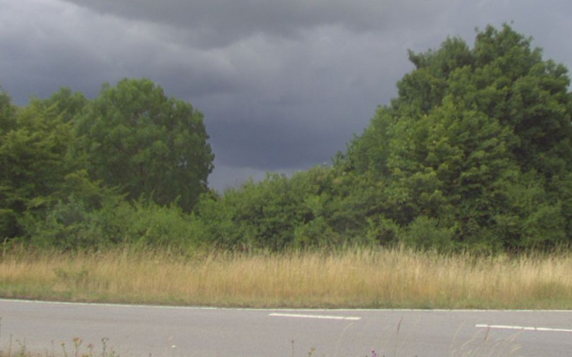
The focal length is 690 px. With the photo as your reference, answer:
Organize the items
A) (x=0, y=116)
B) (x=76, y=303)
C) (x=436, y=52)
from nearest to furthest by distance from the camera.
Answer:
1. (x=76, y=303)
2. (x=0, y=116)
3. (x=436, y=52)

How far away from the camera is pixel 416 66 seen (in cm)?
3311

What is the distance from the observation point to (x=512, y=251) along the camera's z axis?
1014 inches

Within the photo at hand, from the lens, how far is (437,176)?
25.3 meters

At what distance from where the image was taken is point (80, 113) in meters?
37.1

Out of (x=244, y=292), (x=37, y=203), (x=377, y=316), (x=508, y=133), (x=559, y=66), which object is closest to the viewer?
(x=377, y=316)

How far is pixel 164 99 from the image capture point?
32621mm

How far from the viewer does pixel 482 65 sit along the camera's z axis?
99.2 ft

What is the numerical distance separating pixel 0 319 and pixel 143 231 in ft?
44.2

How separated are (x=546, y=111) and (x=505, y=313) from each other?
17.9 meters

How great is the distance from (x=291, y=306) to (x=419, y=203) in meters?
13.5

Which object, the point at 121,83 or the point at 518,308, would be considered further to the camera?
the point at 121,83

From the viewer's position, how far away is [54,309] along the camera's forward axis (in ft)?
39.1

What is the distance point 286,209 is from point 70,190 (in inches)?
312

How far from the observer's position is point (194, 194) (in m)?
31.6

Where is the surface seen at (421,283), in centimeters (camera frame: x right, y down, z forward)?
(299, 224, 1527)

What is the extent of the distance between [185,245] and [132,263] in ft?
18.0

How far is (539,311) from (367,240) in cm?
1357

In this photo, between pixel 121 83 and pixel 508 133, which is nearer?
pixel 508 133

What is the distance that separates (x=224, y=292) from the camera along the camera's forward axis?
1554 centimetres

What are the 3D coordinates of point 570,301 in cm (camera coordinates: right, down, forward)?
(590, 247, 1437)

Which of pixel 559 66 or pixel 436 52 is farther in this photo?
pixel 436 52

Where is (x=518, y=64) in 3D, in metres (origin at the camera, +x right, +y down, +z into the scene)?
(9.88, -4.67, 29.71)
